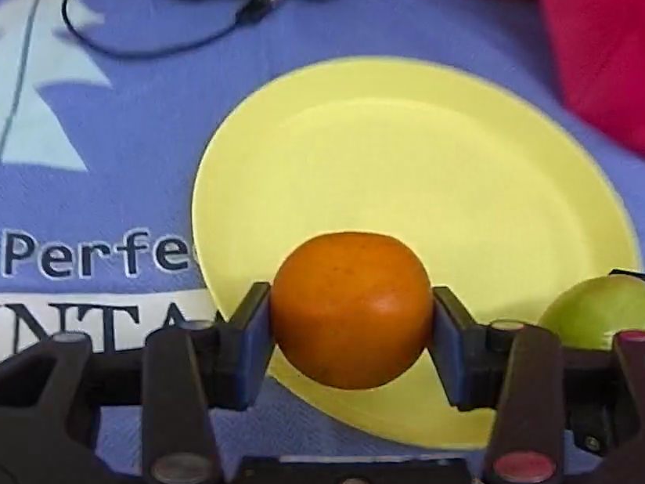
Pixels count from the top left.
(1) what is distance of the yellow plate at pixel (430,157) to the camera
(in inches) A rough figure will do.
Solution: 11 inches
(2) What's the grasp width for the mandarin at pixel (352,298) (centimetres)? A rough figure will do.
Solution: 4 centimetres
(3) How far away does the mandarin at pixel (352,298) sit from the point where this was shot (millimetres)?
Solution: 130 millimetres
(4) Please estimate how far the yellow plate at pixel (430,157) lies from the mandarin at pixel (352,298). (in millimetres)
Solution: 148 millimetres
